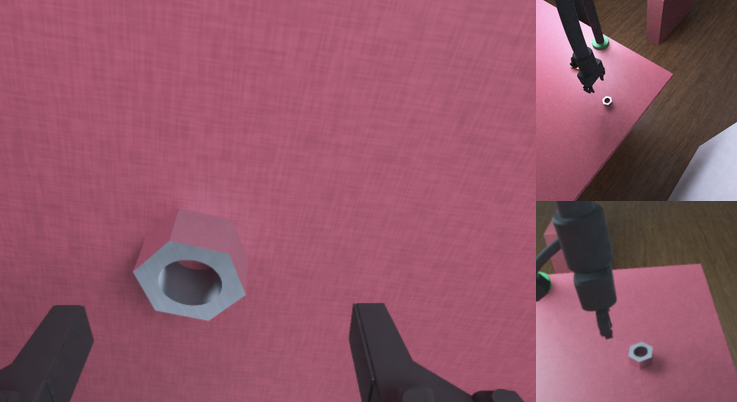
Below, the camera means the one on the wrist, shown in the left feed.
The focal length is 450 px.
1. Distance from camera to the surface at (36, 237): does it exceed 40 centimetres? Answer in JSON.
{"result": false}
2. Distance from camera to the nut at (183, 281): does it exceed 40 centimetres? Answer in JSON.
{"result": false}
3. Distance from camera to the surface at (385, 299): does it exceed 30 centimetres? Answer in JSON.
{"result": false}
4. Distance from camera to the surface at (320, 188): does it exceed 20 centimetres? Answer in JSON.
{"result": false}
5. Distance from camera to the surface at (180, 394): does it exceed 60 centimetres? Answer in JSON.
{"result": false}
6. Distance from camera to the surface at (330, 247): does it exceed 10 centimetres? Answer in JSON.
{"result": true}
